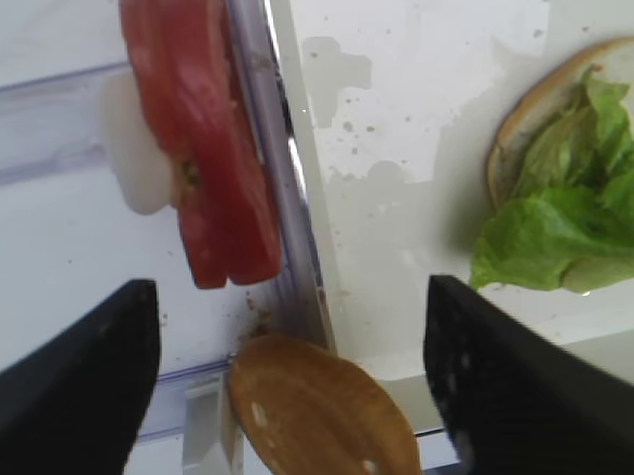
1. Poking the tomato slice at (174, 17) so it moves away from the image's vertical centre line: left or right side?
Right
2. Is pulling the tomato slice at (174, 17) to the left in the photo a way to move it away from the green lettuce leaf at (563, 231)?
Yes
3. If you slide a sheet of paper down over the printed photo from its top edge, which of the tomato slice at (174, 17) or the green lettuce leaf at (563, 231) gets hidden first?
The tomato slice
